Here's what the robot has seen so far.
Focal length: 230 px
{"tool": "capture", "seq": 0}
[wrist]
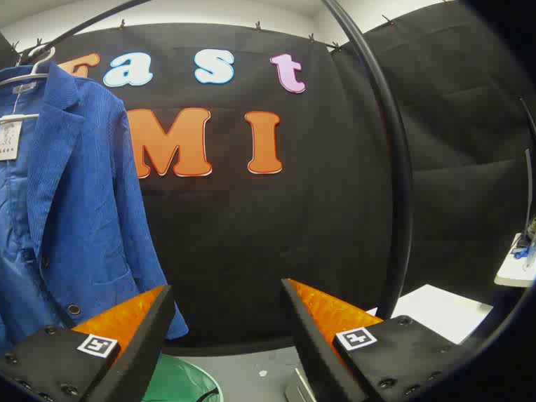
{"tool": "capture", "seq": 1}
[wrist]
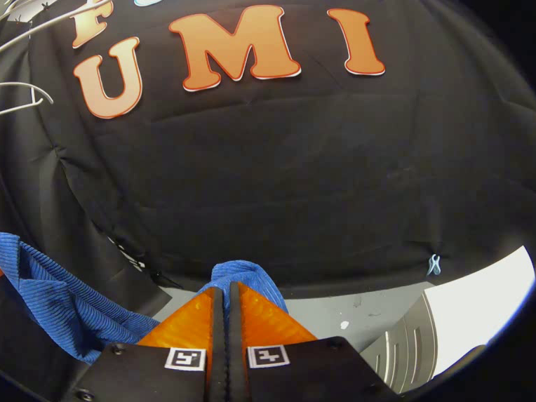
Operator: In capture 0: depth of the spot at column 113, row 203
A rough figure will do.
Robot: 33 cm.
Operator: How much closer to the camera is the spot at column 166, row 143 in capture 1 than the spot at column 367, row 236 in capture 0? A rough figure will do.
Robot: 52 cm.
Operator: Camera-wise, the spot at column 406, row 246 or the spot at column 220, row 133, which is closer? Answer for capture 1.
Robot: The spot at column 220, row 133.
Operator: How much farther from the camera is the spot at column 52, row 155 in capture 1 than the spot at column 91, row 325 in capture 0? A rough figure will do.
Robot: 55 cm.
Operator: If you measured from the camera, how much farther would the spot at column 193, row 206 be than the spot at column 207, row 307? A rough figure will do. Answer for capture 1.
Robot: 76 cm.
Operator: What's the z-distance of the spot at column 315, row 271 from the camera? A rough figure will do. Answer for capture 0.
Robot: 119 cm.
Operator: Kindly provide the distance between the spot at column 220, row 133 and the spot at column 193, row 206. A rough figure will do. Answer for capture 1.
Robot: 35 cm.
